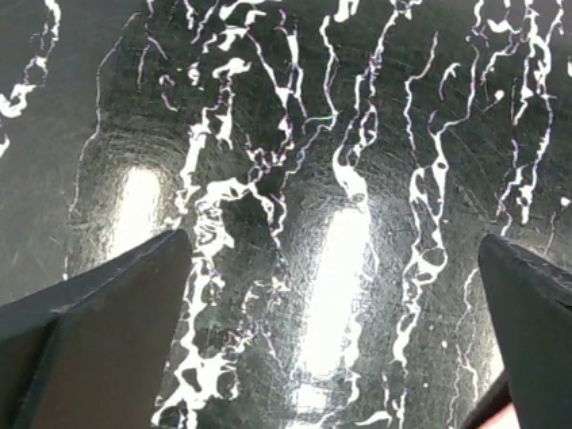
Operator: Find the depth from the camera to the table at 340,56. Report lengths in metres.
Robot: 0.337m.
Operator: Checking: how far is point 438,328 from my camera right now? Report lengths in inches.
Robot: 13.9in.
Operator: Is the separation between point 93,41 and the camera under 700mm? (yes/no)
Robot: Yes.
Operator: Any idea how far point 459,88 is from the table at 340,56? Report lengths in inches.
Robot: 3.3in.
